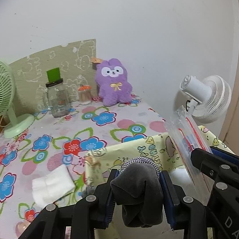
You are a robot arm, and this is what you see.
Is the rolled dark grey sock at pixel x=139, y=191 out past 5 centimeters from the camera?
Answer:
yep
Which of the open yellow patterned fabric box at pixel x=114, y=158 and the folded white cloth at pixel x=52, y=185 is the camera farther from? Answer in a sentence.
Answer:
That would be the folded white cloth.
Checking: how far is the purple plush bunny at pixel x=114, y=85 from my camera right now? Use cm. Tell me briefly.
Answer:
51.9 centimeters.
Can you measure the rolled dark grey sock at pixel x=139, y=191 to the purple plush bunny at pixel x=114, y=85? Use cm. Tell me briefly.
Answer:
roughly 47.8 centimeters
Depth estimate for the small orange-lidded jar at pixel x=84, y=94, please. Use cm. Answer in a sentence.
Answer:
I'd estimate 55.2 centimeters.
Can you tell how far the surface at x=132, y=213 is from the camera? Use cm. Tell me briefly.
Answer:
About 7.9 centimeters from the camera.
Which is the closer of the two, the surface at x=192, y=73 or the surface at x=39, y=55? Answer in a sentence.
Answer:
The surface at x=39, y=55 is closest.
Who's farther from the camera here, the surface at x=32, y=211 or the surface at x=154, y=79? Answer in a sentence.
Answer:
The surface at x=154, y=79 is further away.
